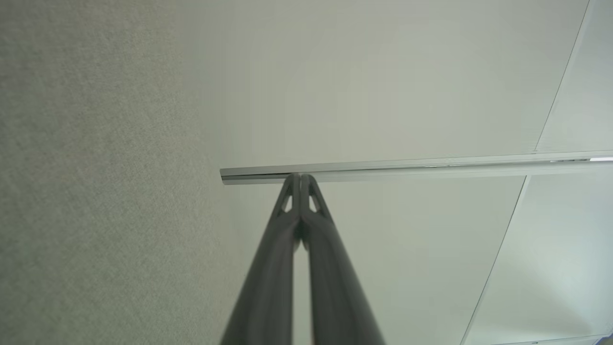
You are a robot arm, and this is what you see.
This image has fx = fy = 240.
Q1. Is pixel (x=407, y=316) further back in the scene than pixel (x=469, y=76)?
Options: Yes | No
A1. Yes

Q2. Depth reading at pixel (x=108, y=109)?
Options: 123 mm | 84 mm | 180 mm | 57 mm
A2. 180 mm

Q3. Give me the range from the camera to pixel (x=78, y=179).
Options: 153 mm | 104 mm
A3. 153 mm

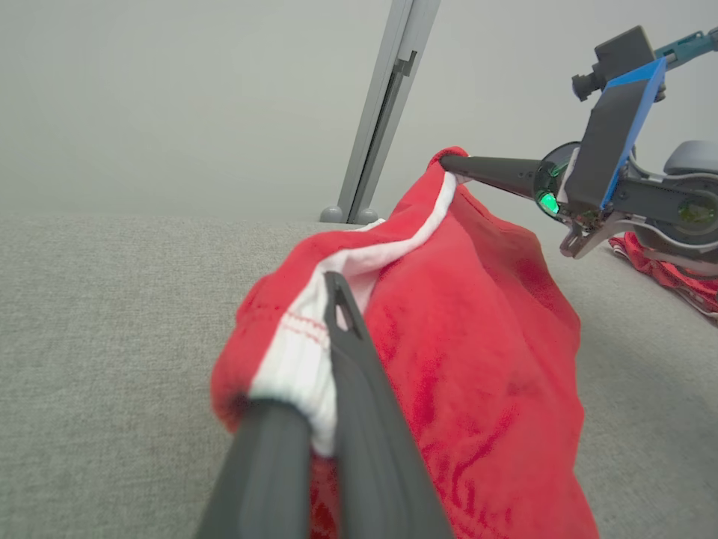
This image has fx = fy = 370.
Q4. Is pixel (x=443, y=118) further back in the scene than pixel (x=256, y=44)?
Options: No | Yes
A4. Yes

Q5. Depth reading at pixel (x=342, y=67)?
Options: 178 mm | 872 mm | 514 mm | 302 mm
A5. 514 mm

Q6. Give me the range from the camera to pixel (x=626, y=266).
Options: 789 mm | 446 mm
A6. 446 mm

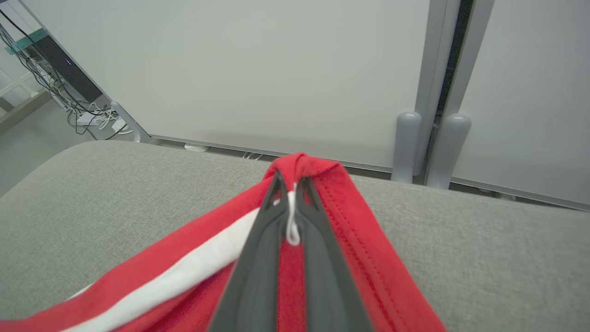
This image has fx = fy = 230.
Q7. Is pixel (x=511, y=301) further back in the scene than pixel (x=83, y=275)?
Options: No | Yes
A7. No

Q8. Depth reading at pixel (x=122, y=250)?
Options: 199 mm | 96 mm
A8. 199 mm

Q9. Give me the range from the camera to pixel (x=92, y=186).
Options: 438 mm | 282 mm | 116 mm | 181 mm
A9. 282 mm

